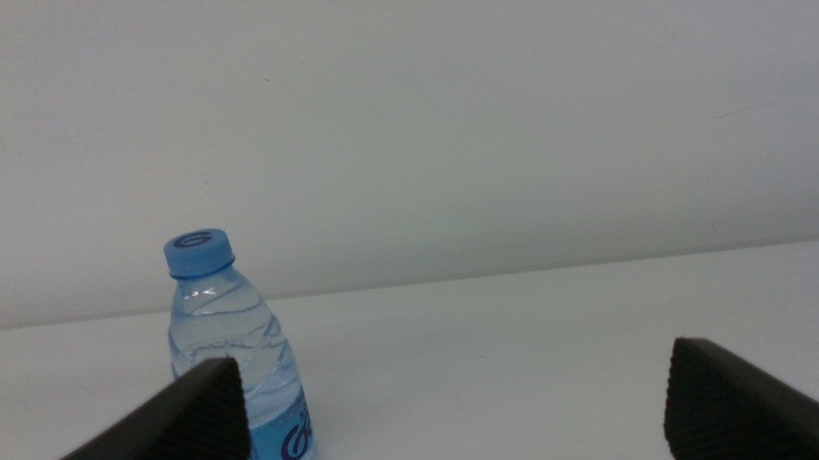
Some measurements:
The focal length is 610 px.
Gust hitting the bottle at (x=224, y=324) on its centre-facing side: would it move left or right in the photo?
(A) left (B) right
A
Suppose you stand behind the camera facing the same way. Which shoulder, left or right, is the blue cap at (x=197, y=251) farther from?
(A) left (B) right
B
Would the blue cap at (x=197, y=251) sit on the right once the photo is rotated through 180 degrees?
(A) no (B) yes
B
